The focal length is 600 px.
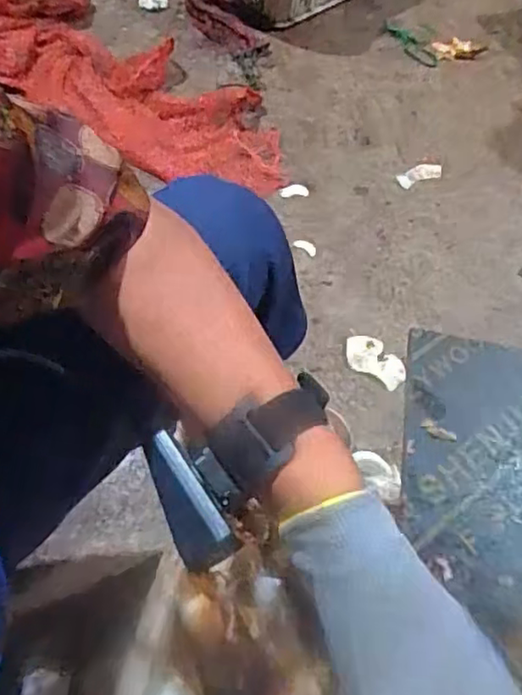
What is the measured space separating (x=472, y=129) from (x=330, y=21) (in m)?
0.439

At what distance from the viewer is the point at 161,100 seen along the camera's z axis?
1.085m

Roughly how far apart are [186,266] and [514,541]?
365mm

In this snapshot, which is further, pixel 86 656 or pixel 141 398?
pixel 86 656

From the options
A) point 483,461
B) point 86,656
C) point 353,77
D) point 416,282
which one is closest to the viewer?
point 483,461

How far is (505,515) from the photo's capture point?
519 mm

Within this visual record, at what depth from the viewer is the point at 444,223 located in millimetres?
1008

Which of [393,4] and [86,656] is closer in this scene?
[86,656]

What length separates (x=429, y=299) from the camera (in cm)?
95.1

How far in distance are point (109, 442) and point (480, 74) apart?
1.142 m

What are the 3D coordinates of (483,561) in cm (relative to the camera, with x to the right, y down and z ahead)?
(17.5, 16.7, 50.1)

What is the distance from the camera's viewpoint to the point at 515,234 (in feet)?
3.311

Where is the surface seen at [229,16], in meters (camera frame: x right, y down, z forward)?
(-0.070, -0.728, 1.260)

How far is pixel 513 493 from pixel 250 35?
108.1cm

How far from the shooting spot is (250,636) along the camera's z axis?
1.800 ft

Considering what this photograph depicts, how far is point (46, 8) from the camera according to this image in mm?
1187

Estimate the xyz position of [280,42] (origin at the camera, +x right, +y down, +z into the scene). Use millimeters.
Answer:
(41, -649, 1228)

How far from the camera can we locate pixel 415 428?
0.549 m

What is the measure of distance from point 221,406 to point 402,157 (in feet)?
3.030

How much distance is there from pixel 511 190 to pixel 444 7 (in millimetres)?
652

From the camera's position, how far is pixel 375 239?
99.8cm

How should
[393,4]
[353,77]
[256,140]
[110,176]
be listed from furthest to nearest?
[393,4] → [353,77] → [256,140] → [110,176]
